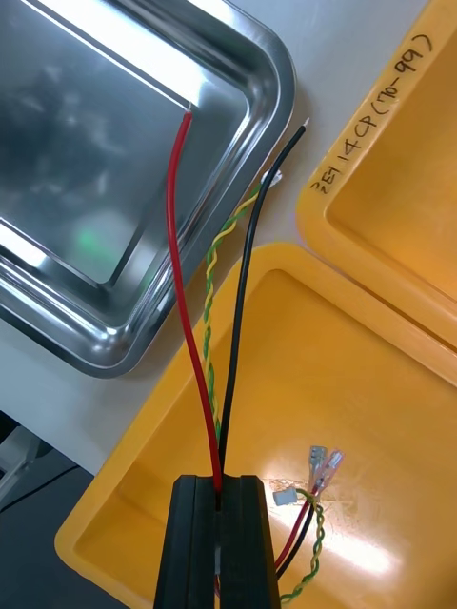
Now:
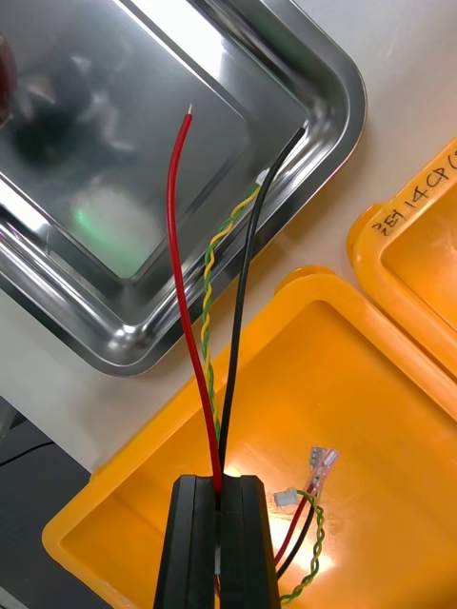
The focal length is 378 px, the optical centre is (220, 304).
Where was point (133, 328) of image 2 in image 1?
[116, 330]
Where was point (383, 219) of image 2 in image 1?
[320, 177]
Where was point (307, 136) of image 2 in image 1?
[249, 115]
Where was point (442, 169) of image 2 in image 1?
[368, 117]
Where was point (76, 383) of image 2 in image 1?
[74, 392]
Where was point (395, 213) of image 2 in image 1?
[331, 169]
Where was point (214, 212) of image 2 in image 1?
[175, 205]
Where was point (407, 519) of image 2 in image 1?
[421, 490]
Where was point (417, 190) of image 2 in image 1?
[348, 143]
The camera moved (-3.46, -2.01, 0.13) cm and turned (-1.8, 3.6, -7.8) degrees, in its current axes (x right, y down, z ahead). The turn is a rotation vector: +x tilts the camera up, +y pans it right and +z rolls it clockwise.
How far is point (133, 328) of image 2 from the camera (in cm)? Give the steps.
Match in image 1: (116, 330)
Lens distortion: small
With the camera's turn undone = (116, 330) rotated by (1.8, -3.6, 7.8) degrees = (88, 302)
Shift in x = 88 - 133 = -45 px
Pixels from centre = 88 - 220 = -132 px
Depth = (focal length · move right - pixels from centre · move ahead) / shift = (378 · (-3.46) - (-132) · 0.13) / (-45) = (-1307.88 - (-17.16)) / (-45) = -1290.72 / (-45) = 28.7 cm
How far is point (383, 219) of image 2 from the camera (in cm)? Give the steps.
Match in image 1: (320, 177)
Lens distortion: small
With the camera's turn undone = (320, 177) rotated by (1.8, -3.6, 7.8) degrees = (313, 179)
Shift in x = 313 - 383 = -70 px
Pixels from centre = 313 - 220 = 93 px
Depth = (focal length · move right - pixels from centre · move ahead) / shift = (378 · (-3.46) - 93 · 0.13) / (-70) = (-1307.88 - 12.09) / (-70) = -1319.97 / (-70) = 18.9 cm
